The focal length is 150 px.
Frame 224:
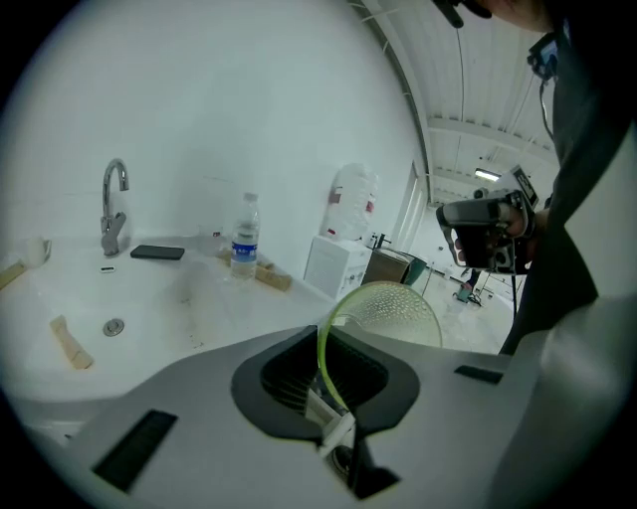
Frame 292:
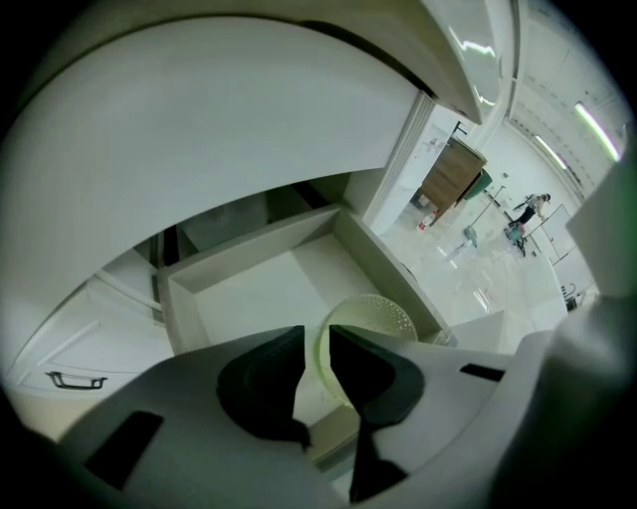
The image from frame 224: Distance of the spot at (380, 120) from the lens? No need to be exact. 99 cm
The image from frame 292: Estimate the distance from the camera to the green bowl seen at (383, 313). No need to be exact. 13 cm
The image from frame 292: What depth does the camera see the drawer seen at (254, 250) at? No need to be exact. 17 cm
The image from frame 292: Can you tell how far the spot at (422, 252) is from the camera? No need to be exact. 105 cm
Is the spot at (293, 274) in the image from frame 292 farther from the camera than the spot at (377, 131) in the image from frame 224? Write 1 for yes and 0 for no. 0
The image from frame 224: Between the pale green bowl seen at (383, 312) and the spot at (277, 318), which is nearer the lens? The pale green bowl seen at (383, 312)
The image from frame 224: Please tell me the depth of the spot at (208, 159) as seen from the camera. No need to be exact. 39 cm
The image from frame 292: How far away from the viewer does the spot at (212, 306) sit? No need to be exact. 16 cm
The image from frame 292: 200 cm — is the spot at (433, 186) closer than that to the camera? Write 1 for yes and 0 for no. 1
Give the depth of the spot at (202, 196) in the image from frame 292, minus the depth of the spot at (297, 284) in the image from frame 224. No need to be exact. -34 cm
